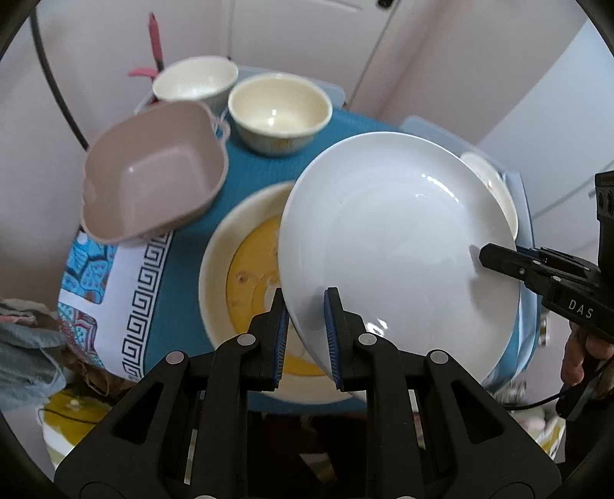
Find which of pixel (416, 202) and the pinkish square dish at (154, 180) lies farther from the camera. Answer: The pinkish square dish at (154, 180)
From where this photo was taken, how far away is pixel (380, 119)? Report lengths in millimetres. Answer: Around 1128 millimetres
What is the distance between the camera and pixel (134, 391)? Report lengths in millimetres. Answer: Around 46 millimetres
